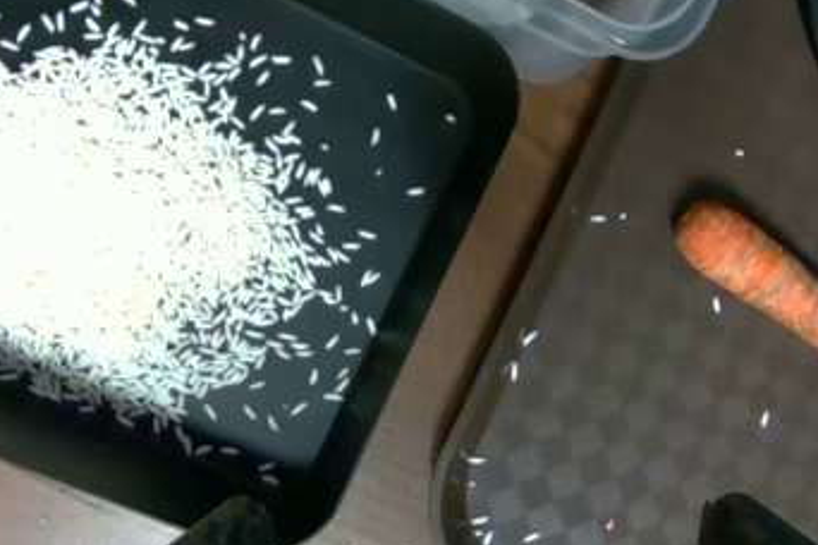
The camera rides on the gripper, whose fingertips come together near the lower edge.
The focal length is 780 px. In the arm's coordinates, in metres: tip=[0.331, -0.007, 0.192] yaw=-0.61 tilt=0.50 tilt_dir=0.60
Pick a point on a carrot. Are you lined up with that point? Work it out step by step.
Carrot: pixel (733, 252)
Where the gripper would land: (373, 358)
Offset right in the picture ≈ 0.134 m
Offset up in the picture ≈ 0.042 m
Picture right, in the arm's axes = (cos(yaw), sin(yaw)) = (cos(-0.61), sin(-0.61)) = (0.820, -0.573)
Picture up, in the arm's axes = (-sin(yaw), cos(yaw)) = (0.573, 0.820)
Move = offset right × picture right + offset up × picture up = 0.134 × (0.820, -0.573) + 0.042 × (0.573, 0.820) = (0.134, -0.042) m
New position = tip + move = (0.331, -0.007) + (0.134, -0.042) = (0.465, -0.049) m
Distance to move = √(0.134² + (-0.042)²) = 0.140 m
Lined up (within 0.02 m)? 0.140 ≥ 0.02, so no
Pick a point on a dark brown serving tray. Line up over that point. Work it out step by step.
Dark brown serving tray: pixel (606, 438)
Where the gripper would land: (373, 358)
Offset right in the picture ≈ 0.092 m
Offset up in the picture ≈ -0.032 m
Picture right, in the arm's axes = (cos(yaw), sin(yaw)) = (cos(-0.61), sin(-0.61)) = (0.820, -0.573)
Picture up, in the arm's axes = (-sin(yaw), cos(yaw)) = (0.573, 0.820)
Move = offset right × picture right + offset up × picture up = 0.092 × (0.820, -0.573) + (-0.032) × (0.573, 0.820) = (0.057, -0.079) m
New position = tip + move = (0.331, -0.007) + (0.057, -0.079) = (0.388, -0.086) m
Distance to move = √(0.057² + (-0.079)²) = 0.097 m
Lined up already (within 0.02 m)? 0.097 ≥ 0.02, so no
